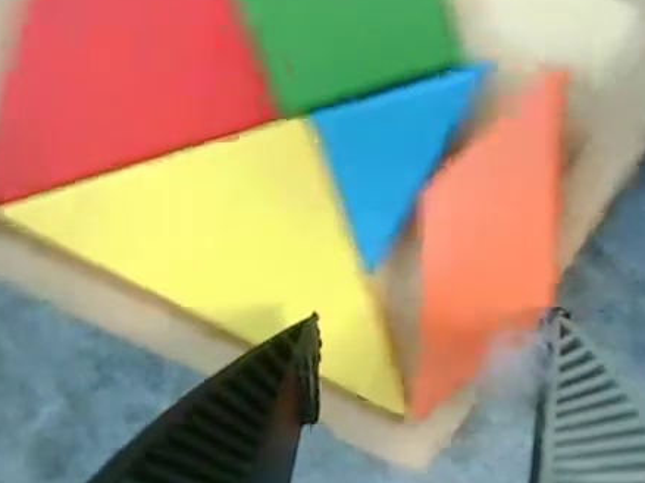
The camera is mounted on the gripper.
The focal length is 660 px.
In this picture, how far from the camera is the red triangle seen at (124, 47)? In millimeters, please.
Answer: Around 124 millimeters.
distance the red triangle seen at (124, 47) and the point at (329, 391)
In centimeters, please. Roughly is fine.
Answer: Close to 8 centimeters.
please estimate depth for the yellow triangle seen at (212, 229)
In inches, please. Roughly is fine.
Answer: 5 inches.
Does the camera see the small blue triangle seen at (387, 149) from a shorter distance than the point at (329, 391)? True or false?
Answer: True
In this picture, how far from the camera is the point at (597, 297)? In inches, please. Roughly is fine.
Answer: 5 inches.
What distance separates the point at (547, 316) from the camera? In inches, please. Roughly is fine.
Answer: It's 5 inches away.
